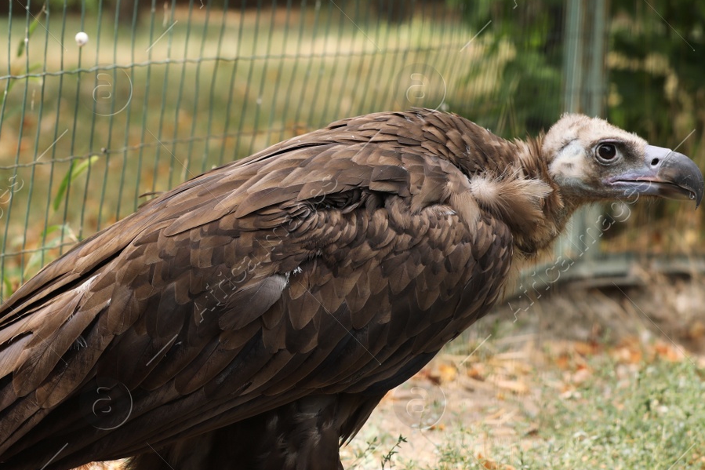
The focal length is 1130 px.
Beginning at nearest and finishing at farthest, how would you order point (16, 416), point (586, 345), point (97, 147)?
1. point (16, 416)
2. point (586, 345)
3. point (97, 147)

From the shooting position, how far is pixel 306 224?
3352 mm

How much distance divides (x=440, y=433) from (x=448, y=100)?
7.14 ft

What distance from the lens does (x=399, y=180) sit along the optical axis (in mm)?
3503

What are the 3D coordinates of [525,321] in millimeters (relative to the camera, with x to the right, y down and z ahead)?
(978, 490, 6527)

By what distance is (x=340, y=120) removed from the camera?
4021 millimetres

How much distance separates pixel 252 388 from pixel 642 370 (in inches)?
107

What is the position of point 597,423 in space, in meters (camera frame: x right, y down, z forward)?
(1.06, 0.82, 5.02)

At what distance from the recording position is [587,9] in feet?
22.2

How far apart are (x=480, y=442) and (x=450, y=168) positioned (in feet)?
5.62

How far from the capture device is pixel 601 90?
6.87 metres

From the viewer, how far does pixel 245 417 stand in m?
3.41

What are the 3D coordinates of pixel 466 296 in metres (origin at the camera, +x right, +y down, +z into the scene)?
(0.35, 0.19, 3.51)

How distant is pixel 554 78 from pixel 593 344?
1550 mm

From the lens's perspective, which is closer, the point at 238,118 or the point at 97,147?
the point at 97,147

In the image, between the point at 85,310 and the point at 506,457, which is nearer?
the point at 85,310

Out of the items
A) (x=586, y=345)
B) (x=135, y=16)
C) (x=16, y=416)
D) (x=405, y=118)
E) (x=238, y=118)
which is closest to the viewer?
(x=16, y=416)

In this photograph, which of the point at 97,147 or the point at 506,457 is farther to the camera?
the point at 97,147

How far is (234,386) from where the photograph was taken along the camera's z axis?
10.8 ft

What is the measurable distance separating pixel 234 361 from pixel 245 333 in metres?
0.09

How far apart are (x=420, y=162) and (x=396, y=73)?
8.43 ft

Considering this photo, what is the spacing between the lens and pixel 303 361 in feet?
11.0

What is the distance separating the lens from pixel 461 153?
3.88 metres
